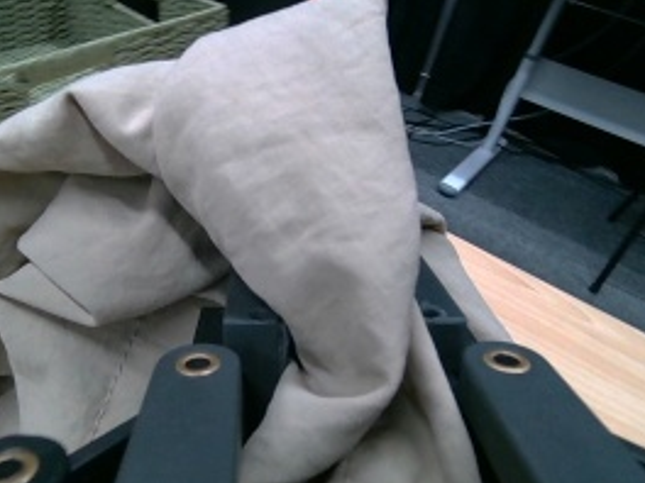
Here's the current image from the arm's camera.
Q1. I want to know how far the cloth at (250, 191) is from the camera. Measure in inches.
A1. ~3.3 in

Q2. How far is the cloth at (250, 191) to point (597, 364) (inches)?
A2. ~16.7 in

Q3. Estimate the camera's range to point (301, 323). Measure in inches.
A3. ~3.2 in

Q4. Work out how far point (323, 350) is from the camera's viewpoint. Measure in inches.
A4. ~3.2 in

